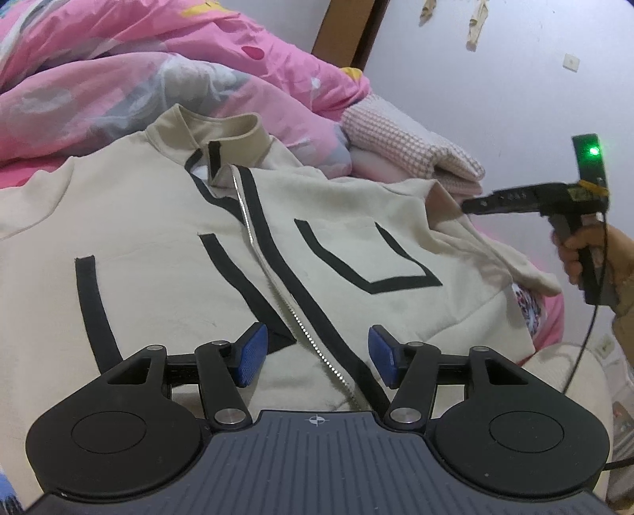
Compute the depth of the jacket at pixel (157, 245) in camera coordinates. 20.4 cm
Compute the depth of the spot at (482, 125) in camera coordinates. 123.2 cm
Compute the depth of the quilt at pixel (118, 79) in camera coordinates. 29.1 cm
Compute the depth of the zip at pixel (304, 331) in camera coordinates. 17.1 cm
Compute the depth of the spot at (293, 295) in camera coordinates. 19.3 cm
